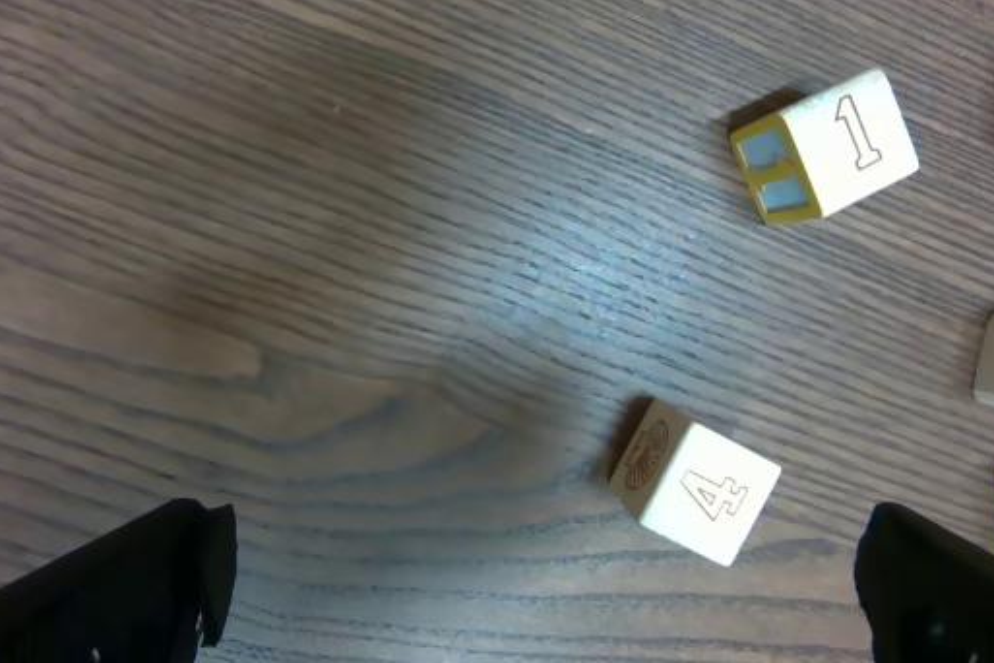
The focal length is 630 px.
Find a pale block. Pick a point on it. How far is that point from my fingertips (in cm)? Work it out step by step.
Where the fingertips would meet: pixel (516, 539), depth ≈ 9.5 cm
Pale block: pixel (694, 481), depth ≈ 16.2 cm
Forward = object depth - fingertip depth = 16.2 - 9.5 = 6.7 cm
Right of the fingertips ≈ 4.5 cm
Down from the fingertips ≈ 0.9 cm
Distance = √(forward² + right² + down²) = √(6.7² + 4.5² + 0.9²) = 8.1 cm
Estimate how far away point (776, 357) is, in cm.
19.6
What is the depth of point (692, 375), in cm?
19.2
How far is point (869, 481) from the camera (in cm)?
20.3
